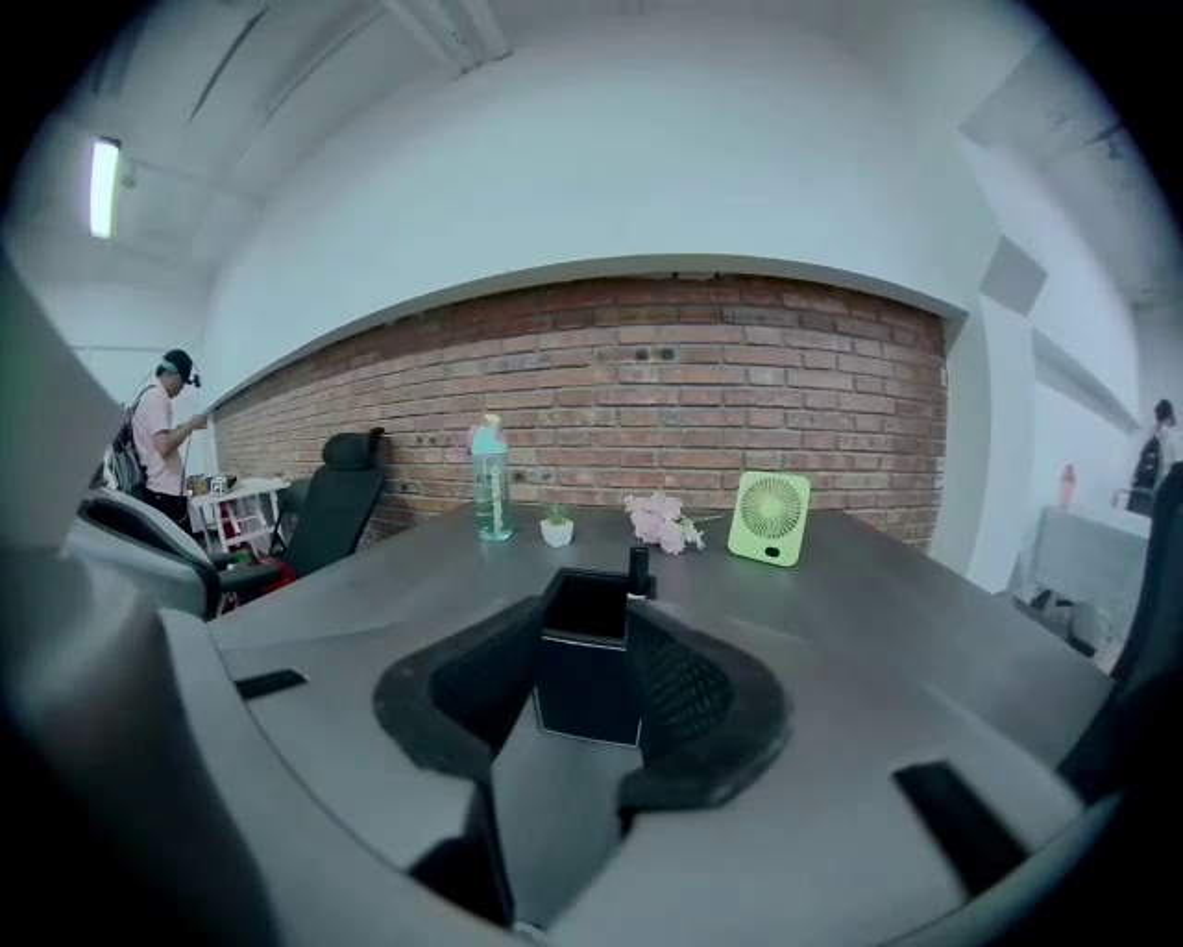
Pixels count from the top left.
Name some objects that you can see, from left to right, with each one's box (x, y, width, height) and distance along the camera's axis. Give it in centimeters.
- teal water bottle: [471, 414, 43, 128], 56.6 cm
- small potted plant: [540, 505, 33, 42], 56.2 cm
- pink flower: [632, 509, 32, 35], 57.5 cm
- pink flower: [651, 492, 31, 30], 54.6 cm
- pink flower: [658, 522, 28, 33], 51.1 cm
- green fan: [728, 472, 82, 94], 46.4 cm

